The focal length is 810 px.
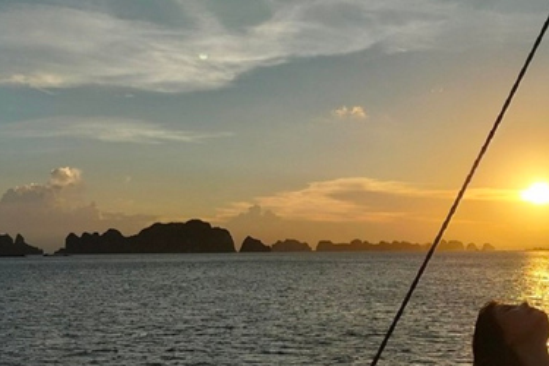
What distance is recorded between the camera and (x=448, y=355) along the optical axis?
42.2 meters

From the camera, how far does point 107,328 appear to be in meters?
64.3

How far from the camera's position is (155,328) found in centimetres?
6294

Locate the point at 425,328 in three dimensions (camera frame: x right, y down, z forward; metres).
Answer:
(10.73, 10.37, 56.80)

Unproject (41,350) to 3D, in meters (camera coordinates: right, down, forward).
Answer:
(-13.88, 10.09, 50.91)

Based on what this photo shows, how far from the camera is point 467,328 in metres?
57.0

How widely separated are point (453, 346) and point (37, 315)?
46.7 metres

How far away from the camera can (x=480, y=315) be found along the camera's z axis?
4661mm

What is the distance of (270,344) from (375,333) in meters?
9.03

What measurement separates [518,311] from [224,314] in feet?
237

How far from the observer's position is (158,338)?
55157mm

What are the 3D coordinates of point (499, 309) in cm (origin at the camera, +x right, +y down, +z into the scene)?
(133, 75, 467)

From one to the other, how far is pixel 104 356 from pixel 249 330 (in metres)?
14.7

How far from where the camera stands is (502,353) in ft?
14.8

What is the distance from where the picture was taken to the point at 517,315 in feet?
14.9

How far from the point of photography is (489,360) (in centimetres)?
456
